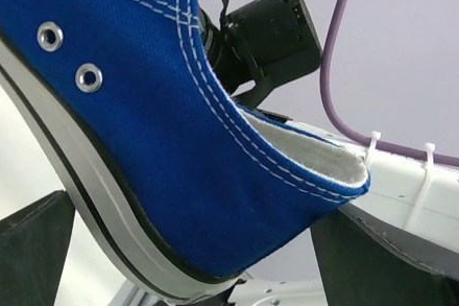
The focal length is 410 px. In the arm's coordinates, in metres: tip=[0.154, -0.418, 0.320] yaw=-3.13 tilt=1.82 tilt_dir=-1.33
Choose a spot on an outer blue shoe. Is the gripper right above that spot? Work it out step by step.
Outer blue shoe: pixel (188, 186)
Where the gripper would land: below the picture
Offset right in the picture ≈ -0.014 m
Offset up in the picture ≈ -0.023 m (measured parallel to the ground, though from here the point appears above the landing spot)
Picture right, in the arm's axes = (cos(yaw), sin(yaw)) = (cos(-3.13), sin(-3.13)) = (-1.000, -0.012)
Picture up, in the arm's axes = (-sin(yaw), cos(yaw)) = (0.012, -1.000)
Move = offset right × picture right + offset up × picture up = -0.014 × (-1.000, -0.012) + (-0.023) × (0.012, -1.000) = (0.014, 0.023) m
New position = tip + move = (0.154, -0.418) + (0.014, 0.023) = (0.168, -0.395) m
Distance to move = √(0.014² + 0.023²) = 0.027 m
Lined up (within 0.02 m)? 0.027 ≥ 0.02, so no
